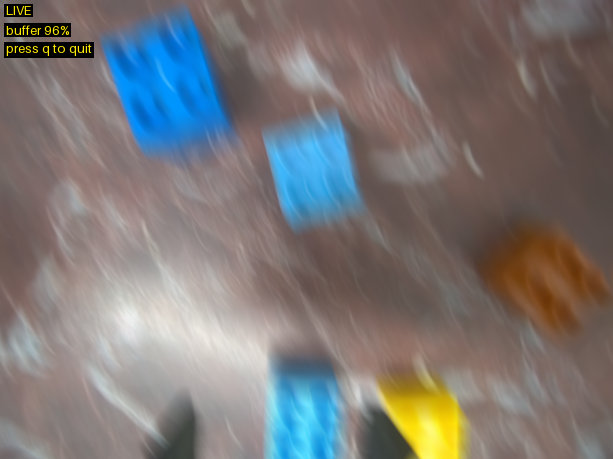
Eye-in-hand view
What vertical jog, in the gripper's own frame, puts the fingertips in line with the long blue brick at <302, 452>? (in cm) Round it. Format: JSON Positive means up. {"up_cm": -6}
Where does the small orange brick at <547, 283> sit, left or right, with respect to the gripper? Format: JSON {"estimate": "right"}
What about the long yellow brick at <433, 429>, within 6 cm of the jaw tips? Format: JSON {"estimate": false}
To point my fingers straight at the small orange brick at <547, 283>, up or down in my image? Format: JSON {"estimate": "up"}
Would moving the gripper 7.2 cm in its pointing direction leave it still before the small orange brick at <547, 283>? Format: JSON {"estimate": false}
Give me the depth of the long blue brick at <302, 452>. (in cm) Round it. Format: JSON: {"estimate_cm": 15}
